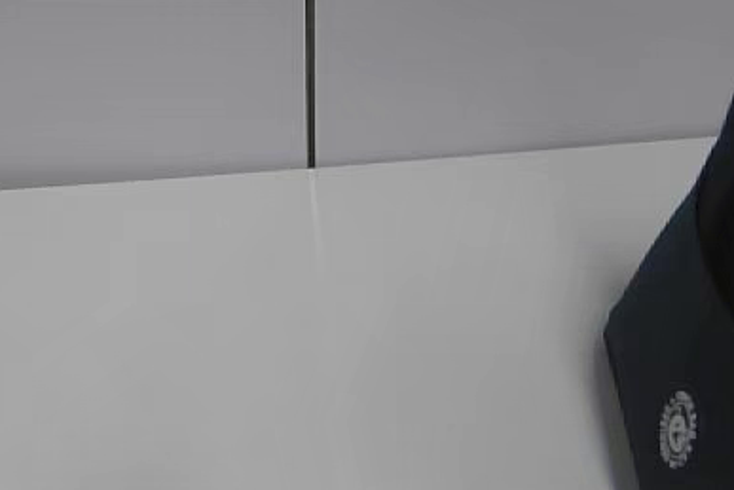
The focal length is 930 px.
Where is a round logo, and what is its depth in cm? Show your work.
Position in the image: (678, 426)
Endpoints: (678, 392), (678, 468)
Size in the image = 468 - 392 = 76 px
Actual size: about 3.2 cm
Distance = focal length * actual size / size in the image = 930 * 3.2 / 76 = 39.2 cm
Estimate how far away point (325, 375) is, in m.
0.474
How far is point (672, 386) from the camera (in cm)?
39.5
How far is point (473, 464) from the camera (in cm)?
43.7
